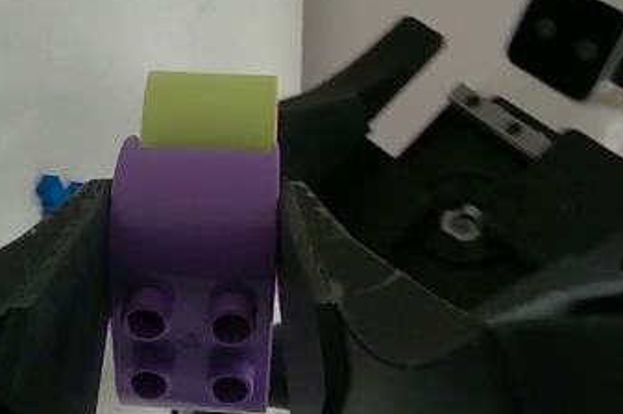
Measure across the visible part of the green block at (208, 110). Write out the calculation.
Physical span ≈ 2.8 cm
Opposite edges: (144, 109), (277, 113)
Span in the image = √((277 − 144)² + (113 − 109)²) = 133 px
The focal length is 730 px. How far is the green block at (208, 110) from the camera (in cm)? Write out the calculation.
Distance from the camera = focal length × physical span ÷ span in the image = 730 × 2.8 ÷ 133 = 15.4 cm
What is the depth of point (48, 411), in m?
0.088
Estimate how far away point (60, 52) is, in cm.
35.0
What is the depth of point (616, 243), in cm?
22.3
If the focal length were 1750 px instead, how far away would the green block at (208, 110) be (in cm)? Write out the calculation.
Distance from the camera = focal length × physical span ÷ span in the image = 1750 × 2.8 ÷ 133 = 36.8 cm
